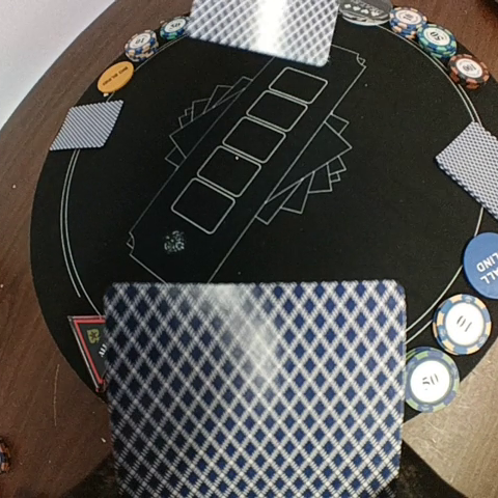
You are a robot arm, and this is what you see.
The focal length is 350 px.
Query: Gripper-frame vertical error to the deck? Use cm. Leave out the unit. Count up as positive.
Result: +4.0
Query: How far is the deck from me, looking through this camera? Use cm. Leave out the unit.
Result: 6.2
